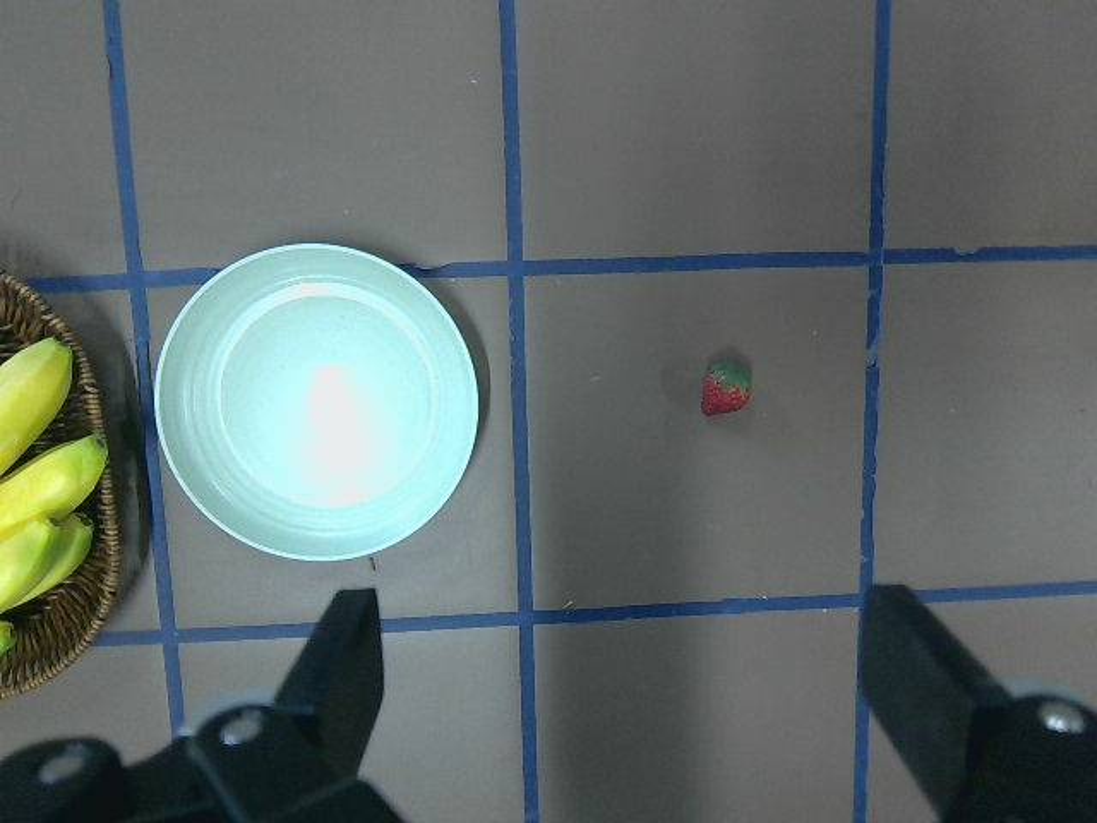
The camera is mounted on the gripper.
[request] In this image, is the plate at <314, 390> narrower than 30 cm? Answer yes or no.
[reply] Yes
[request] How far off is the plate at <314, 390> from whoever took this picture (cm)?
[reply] 51.0 cm
